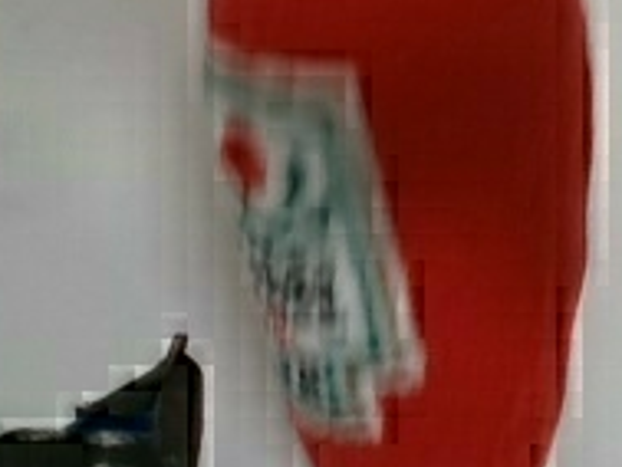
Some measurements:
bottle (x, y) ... (419, 143)
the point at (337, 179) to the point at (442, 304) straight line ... 3.4 centimetres
